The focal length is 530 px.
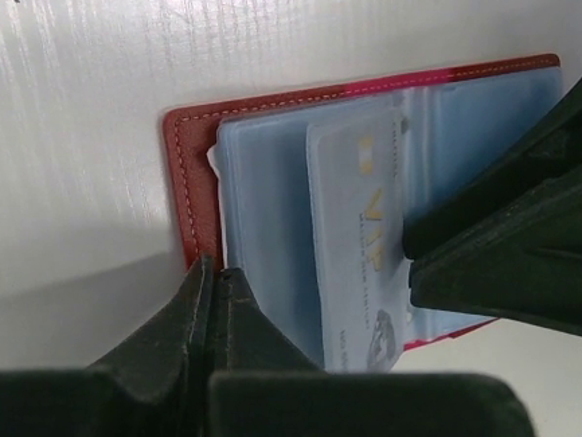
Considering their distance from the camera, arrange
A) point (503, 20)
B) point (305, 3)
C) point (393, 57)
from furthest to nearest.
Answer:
point (503, 20) > point (393, 57) > point (305, 3)

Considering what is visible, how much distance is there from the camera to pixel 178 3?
0.136 m

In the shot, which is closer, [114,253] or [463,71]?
[114,253]

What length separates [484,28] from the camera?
0.631 feet

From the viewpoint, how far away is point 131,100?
136 mm

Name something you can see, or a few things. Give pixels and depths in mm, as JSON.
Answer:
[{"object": "silver-grey credit card", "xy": [356, 221], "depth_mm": 162}]

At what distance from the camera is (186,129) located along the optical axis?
144 mm

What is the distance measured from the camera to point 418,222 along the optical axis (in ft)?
0.598

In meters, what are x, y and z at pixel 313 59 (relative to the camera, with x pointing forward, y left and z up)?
(0.160, -0.007, 0.048)

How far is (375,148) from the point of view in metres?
0.163

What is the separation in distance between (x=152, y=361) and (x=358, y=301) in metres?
0.099

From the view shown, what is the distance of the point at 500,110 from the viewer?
19.2cm

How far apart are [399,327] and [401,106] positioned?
77 millimetres

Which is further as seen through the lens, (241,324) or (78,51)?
(78,51)

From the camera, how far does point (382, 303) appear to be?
179 millimetres

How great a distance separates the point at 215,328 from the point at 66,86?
7.5 cm

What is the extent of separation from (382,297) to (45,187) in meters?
0.111

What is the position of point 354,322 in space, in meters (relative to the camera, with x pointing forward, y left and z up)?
(0.170, -0.020, -0.033)
